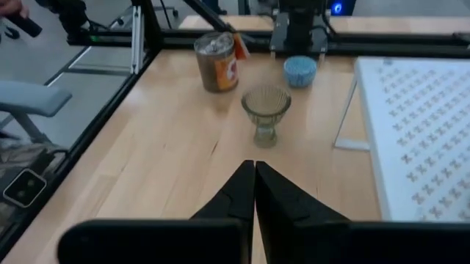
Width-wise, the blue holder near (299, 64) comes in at 60 mm.
